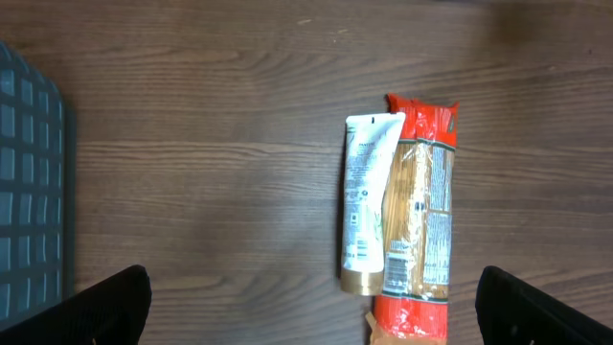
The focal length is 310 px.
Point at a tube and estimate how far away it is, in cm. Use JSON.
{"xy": [374, 129], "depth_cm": 37.3}
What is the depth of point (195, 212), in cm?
37.6
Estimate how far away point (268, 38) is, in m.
0.410
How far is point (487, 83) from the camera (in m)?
0.430
